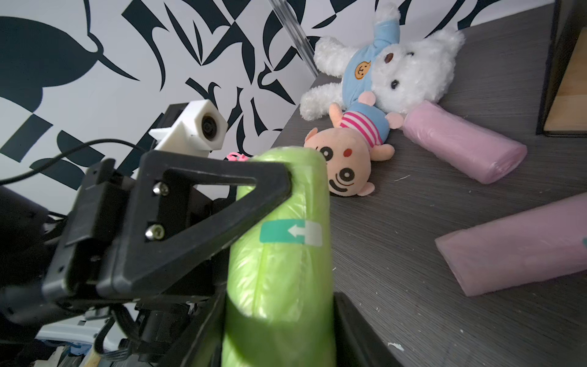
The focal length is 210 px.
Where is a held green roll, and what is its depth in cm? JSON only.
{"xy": [280, 254], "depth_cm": 8.7}
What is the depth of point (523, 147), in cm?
21.9
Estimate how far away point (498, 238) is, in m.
0.188
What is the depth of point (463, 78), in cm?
34.7
